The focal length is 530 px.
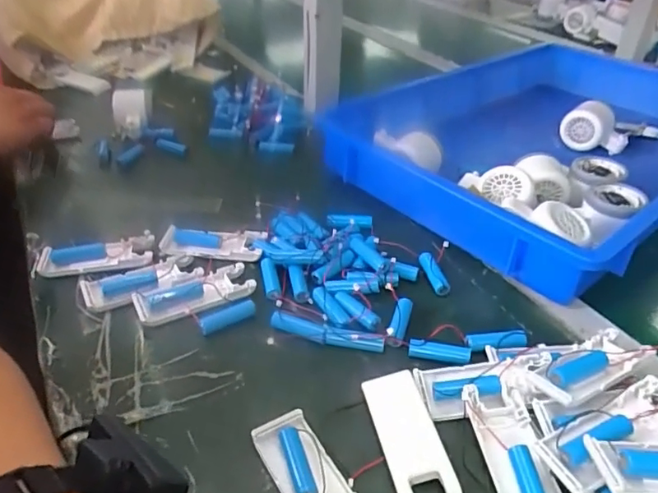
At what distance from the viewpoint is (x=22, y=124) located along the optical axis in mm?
637

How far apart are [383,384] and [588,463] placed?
0.14m

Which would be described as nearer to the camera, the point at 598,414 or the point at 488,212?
the point at 598,414

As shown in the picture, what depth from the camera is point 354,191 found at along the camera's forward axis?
63.9cm

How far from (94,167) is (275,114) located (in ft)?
0.84

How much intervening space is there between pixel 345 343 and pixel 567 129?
0.46 m

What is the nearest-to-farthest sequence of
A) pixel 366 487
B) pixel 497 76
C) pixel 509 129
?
1. pixel 366 487
2. pixel 509 129
3. pixel 497 76

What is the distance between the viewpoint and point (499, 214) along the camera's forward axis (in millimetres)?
472

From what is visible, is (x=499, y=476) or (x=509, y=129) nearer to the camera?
(x=499, y=476)

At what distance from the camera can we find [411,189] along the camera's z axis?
563 mm

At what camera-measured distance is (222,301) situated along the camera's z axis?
478mm

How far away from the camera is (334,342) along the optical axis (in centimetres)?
44.9

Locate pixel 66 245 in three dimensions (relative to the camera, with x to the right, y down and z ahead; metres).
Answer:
(-0.263, -0.001, 0.532)

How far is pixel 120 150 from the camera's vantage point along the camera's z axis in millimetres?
706

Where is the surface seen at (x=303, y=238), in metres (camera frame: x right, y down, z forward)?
(-0.026, -0.008, 0.545)

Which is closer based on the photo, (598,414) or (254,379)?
(598,414)

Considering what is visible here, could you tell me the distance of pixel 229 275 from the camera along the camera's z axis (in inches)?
20.06

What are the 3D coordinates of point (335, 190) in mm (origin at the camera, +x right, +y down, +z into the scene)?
(8, -69, 653)

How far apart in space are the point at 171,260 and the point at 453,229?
0.934 ft

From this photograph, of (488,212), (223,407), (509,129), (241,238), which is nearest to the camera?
(223,407)

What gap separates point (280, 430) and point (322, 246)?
209 mm

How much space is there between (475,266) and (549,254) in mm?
91

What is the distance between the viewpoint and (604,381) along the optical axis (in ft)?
1.26
